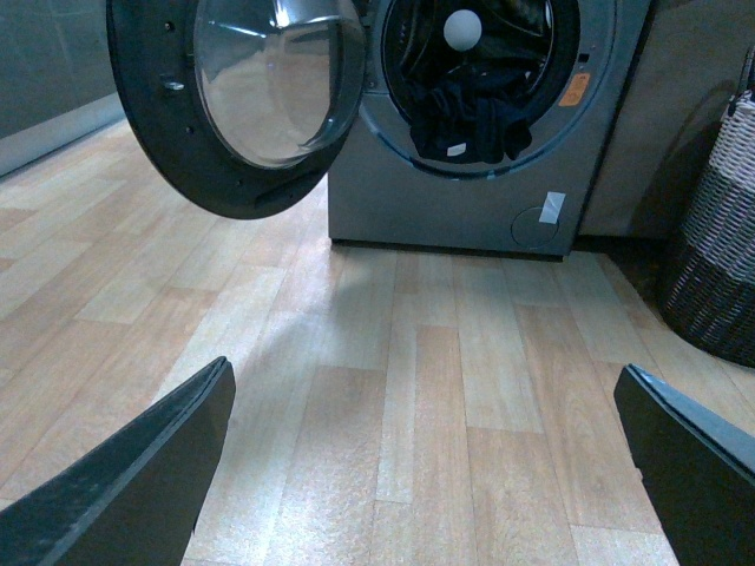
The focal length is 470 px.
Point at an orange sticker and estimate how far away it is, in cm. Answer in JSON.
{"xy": [580, 81], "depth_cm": 96.7}
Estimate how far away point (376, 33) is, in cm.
91.8
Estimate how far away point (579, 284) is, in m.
1.139
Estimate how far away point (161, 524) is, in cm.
7.5
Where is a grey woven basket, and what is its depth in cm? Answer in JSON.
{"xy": [724, 270], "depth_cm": 91.0}
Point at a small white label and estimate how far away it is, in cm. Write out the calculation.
Location: (555, 201)
Endpoints: (547, 223), (557, 192)
Apparent size = √((557 − 547)² + (223 − 192)²) = 33 px
Actual size ≈ 7.6 cm
Depth = focal length × actual size ÷ apparent size = 470 × 7.6 ÷ 33 = 108.2 cm
